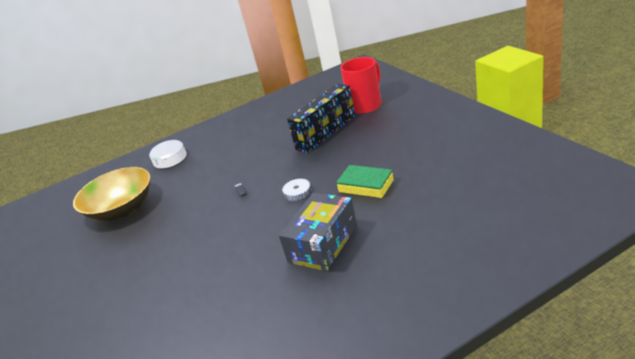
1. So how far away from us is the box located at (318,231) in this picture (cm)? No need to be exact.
It's roughly 91 centimeters from the lens.
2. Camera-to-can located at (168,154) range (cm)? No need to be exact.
Looks like 132 centimeters.
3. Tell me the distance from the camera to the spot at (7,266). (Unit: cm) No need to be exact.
Approximately 113 centimeters.
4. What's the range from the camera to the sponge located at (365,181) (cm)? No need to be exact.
It's roughly 107 centimeters from the lens.
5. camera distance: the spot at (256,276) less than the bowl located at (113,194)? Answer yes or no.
Yes.
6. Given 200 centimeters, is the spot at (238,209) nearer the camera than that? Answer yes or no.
Yes.
